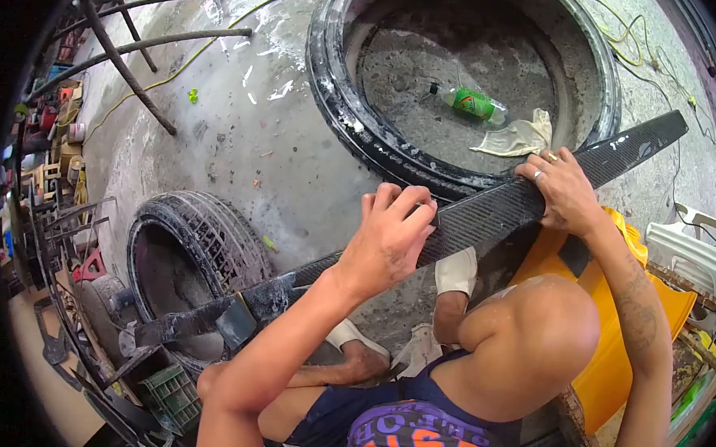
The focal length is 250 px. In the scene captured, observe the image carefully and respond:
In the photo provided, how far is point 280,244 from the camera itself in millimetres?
693

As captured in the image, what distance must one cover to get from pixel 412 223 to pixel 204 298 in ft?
3.04

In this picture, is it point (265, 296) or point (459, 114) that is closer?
point (265, 296)

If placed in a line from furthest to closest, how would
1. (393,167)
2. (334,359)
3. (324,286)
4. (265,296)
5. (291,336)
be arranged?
(334,359)
(265,296)
(393,167)
(324,286)
(291,336)

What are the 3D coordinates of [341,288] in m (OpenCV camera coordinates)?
(-0.019, 0.072, 0.273)

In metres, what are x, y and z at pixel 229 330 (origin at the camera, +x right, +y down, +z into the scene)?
(-0.259, 0.208, 0.413)

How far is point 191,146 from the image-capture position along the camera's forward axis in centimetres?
71.7

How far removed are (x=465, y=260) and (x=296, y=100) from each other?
609mm

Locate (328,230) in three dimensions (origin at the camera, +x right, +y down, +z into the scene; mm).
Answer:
(-77, 19, 658)

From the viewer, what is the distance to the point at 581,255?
31.1 cm

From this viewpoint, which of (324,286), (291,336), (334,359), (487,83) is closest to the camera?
(291,336)

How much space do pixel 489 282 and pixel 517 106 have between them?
0.48 m

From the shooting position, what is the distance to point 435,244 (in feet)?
1.04

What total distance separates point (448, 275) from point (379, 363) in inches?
12.11

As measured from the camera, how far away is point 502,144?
523mm

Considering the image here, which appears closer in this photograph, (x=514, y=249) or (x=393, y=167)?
(x=393, y=167)

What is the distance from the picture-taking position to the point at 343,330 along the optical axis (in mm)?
645

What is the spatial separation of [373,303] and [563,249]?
1.650 feet

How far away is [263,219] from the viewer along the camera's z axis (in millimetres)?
689

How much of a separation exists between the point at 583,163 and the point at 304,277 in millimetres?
468

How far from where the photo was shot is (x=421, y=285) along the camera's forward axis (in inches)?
24.83

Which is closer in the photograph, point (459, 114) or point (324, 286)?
point (324, 286)

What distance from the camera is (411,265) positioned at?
0.28m
